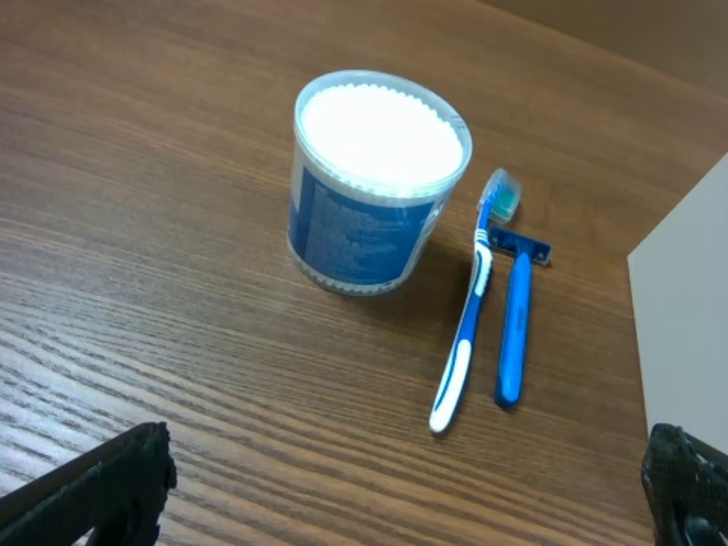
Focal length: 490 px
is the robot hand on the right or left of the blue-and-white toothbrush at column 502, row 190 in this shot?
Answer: Left.
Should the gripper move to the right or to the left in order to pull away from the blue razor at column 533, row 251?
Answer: Left.
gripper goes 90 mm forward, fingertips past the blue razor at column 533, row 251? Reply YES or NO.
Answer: NO.
